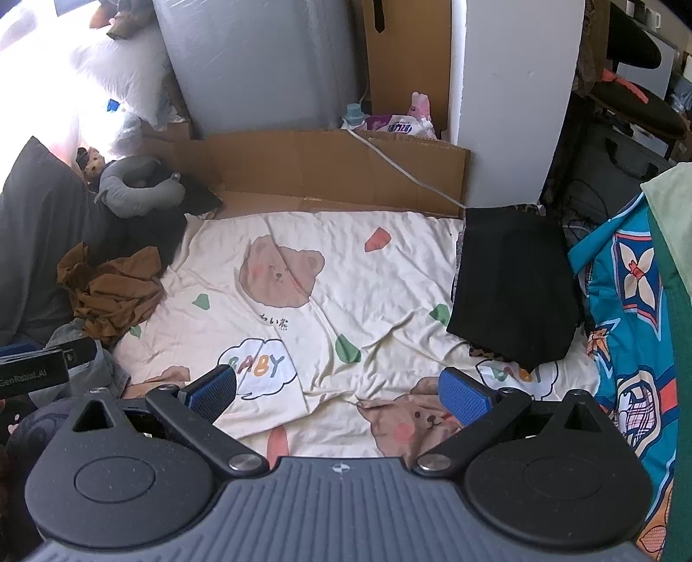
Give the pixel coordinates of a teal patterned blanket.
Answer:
(627, 311)

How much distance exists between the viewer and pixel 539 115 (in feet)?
1.65

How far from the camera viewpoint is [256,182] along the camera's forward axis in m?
0.91

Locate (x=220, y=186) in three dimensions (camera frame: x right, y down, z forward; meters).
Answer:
(-0.418, -0.358, 0.967)

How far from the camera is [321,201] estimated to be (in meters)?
0.88

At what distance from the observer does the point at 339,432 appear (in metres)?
0.51

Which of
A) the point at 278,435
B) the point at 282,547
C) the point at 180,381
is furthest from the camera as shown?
the point at 180,381

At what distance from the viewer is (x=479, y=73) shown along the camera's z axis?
47.6 cm

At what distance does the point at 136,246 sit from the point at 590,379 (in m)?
1.14

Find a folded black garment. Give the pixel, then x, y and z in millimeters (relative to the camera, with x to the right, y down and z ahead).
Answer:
(515,285), at (317, -18, 552)

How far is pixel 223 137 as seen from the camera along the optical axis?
31.46 inches

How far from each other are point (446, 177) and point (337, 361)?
1.558 feet

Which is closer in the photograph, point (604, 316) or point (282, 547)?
point (282, 547)

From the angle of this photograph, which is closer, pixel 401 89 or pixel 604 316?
pixel 604 316

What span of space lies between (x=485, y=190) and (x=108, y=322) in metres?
0.98

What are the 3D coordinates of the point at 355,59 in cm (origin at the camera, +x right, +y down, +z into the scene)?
(2.6, -69.9, 77.3)

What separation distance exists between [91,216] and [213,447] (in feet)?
3.13

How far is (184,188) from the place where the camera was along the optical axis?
2.848 ft

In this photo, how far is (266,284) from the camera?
0.71m
